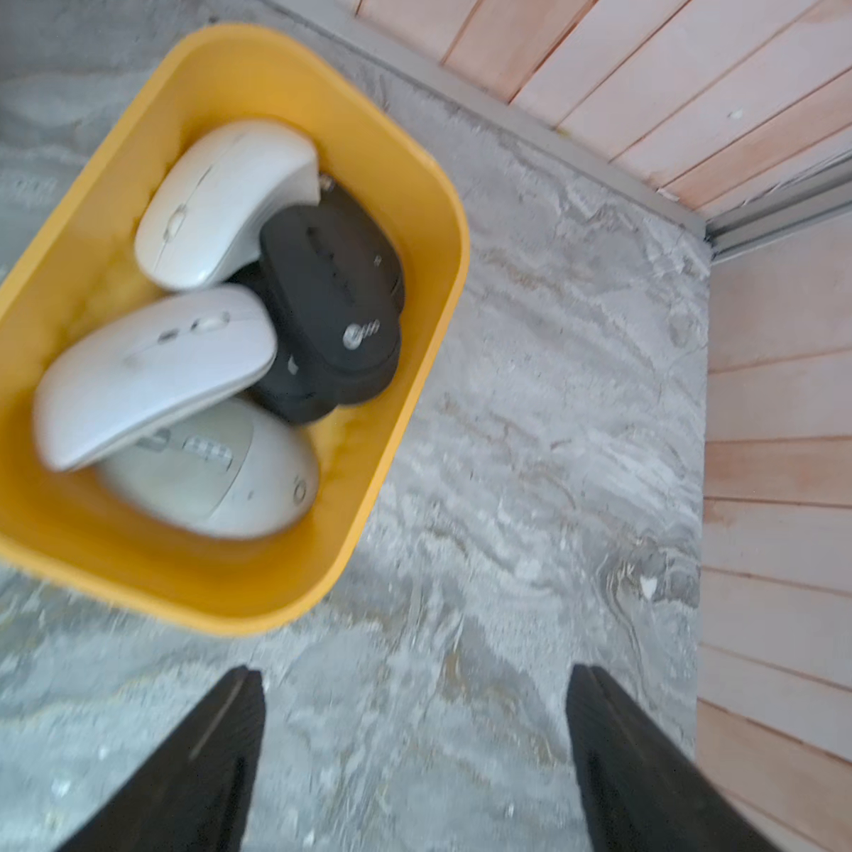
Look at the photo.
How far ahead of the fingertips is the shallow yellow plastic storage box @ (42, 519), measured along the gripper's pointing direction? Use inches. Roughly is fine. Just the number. 4
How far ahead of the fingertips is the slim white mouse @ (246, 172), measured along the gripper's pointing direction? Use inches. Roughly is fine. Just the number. 8
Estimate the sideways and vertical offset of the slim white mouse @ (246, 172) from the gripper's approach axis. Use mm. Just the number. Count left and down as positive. [88, -85]
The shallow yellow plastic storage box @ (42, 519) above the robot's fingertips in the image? yes
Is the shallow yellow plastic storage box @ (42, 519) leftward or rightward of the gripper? left
